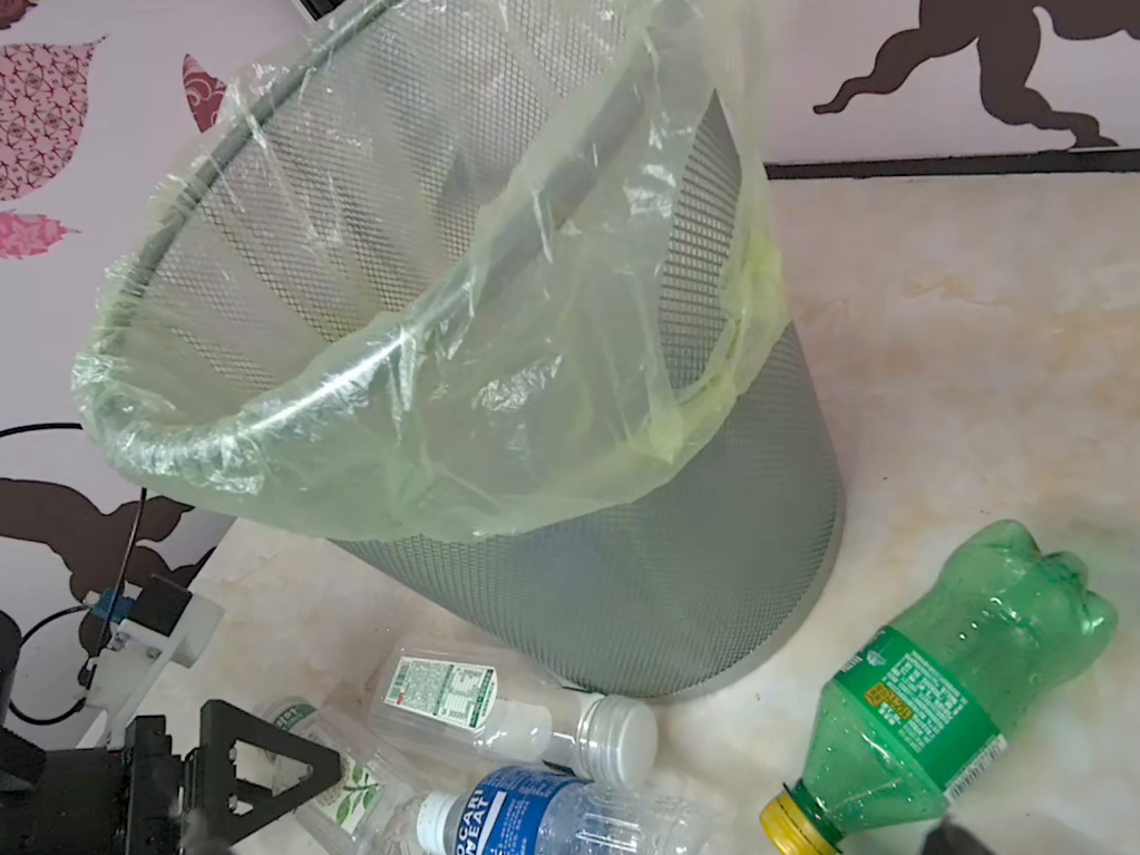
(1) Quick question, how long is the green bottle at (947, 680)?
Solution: 159 mm
